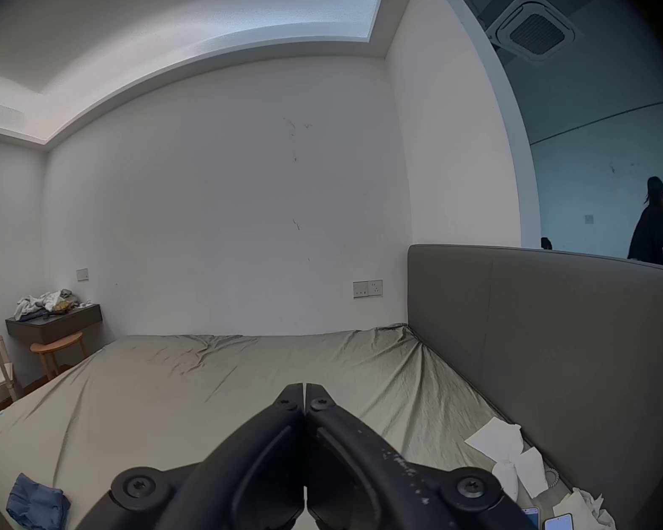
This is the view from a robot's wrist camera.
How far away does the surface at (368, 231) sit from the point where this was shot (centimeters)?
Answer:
136.6
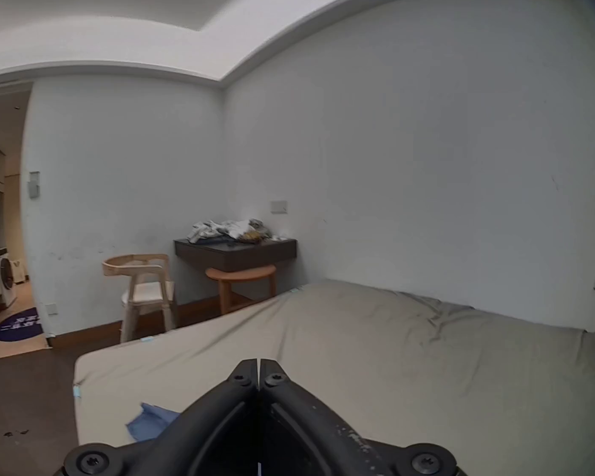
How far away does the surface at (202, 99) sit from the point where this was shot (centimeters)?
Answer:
208.6
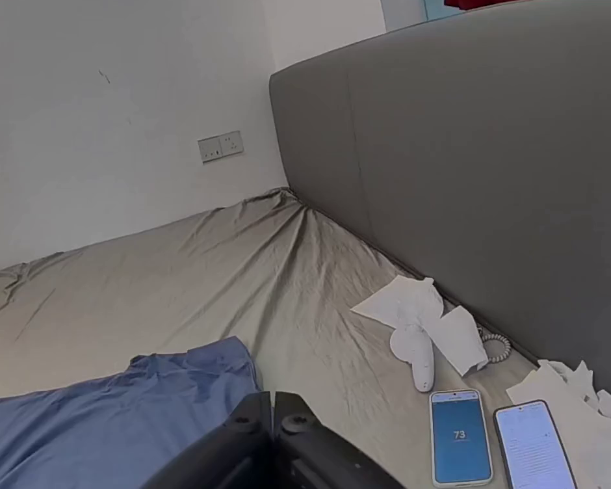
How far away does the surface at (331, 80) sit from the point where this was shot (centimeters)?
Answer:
83.5
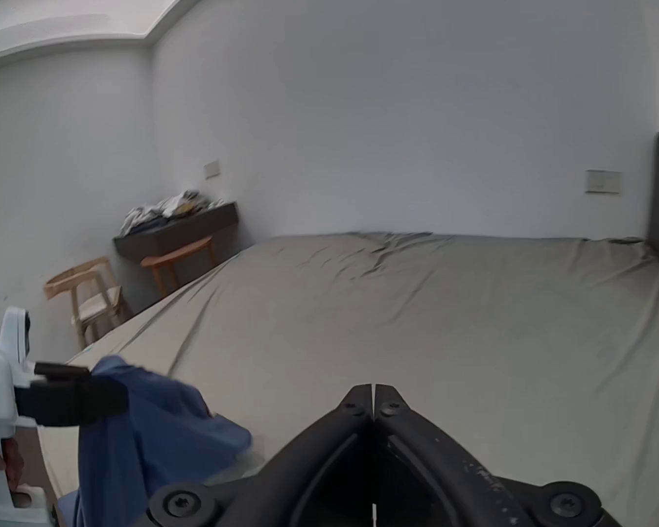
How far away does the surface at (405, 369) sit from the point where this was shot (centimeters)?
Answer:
48.8
